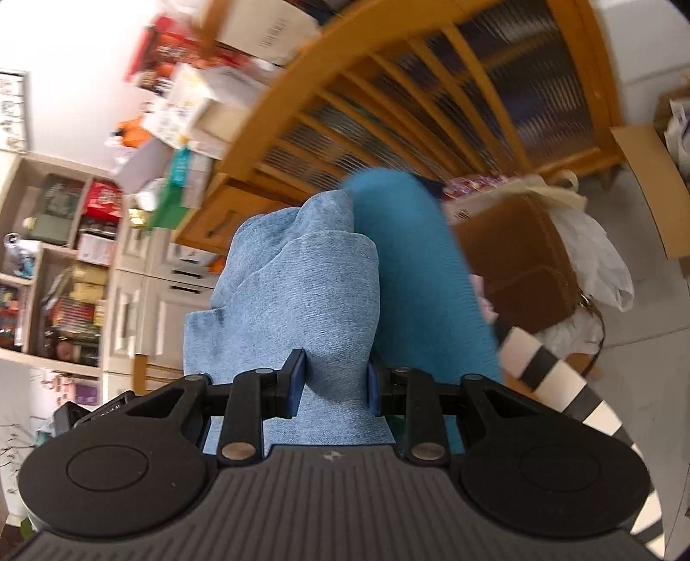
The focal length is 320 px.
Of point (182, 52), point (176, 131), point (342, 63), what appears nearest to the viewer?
point (342, 63)

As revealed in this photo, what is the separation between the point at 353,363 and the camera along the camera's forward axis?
12.1 centimetres

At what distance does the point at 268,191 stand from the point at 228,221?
0.177m

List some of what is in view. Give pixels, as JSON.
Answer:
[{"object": "brown bag", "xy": [522, 263]}, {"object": "teal cloth", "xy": [413, 267]}]

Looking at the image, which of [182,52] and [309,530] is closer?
[309,530]

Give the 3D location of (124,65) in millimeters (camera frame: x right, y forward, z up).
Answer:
(-607, 564, 628)

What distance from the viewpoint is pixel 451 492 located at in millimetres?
47

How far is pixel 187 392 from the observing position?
0.076 metres

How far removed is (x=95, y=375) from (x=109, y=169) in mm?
858

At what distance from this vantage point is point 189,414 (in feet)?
0.224

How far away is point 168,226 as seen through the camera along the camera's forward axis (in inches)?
32.35

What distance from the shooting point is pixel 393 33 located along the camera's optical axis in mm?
253

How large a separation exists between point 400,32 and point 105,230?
134.9 cm

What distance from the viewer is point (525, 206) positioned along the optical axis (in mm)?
389

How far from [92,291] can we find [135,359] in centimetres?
38.7

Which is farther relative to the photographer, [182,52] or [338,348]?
[182,52]

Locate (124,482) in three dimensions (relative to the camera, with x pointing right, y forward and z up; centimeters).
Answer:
(-4.2, 4.2, -3.6)

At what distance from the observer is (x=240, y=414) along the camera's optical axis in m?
0.070
